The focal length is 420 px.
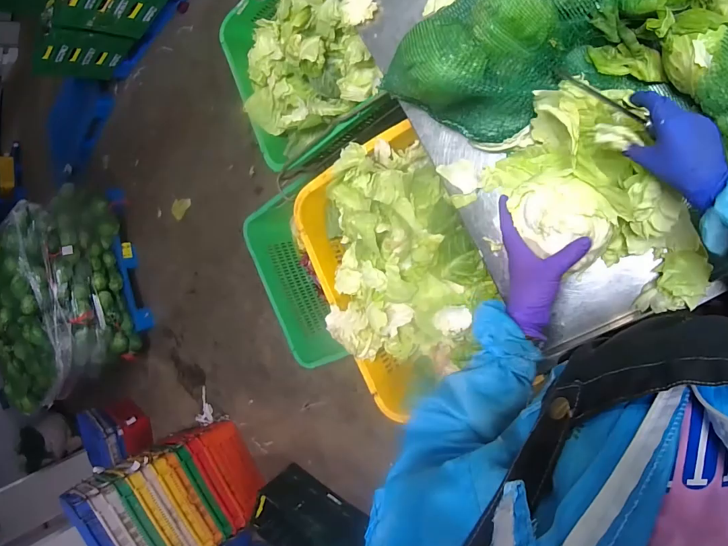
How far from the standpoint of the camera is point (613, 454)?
176mm

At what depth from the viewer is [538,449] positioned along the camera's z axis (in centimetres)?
21.8

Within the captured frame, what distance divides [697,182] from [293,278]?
4.205ft

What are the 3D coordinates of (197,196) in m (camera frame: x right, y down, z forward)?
(-0.791, -0.357, 1.828)

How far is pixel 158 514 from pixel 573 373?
6.303 feet

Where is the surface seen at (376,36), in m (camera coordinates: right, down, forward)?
(0.008, -0.371, 0.580)

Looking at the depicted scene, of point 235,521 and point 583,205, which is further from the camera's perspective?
point 235,521

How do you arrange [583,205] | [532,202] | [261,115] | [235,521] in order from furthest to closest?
[235,521], [261,115], [532,202], [583,205]

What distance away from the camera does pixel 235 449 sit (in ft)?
6.371

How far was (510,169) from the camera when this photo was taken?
0.505 m

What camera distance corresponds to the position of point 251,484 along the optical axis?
1901 mm

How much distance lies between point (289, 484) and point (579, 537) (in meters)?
1.803

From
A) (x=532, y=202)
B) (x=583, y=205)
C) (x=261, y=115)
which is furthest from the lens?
(x=261, y=115)

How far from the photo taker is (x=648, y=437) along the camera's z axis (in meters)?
0.172

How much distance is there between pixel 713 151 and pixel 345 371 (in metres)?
1.489

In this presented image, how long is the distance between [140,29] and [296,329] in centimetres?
169.2

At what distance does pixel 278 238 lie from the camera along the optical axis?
4.550ft

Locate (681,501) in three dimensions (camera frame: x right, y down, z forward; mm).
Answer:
(162, 123, 146)

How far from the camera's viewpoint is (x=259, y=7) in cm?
94.2

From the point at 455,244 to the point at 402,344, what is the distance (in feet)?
1.036

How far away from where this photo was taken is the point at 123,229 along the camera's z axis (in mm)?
2147

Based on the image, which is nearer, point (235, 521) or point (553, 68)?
point (553, 68)

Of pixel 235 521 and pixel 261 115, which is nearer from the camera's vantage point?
pixel 261 115
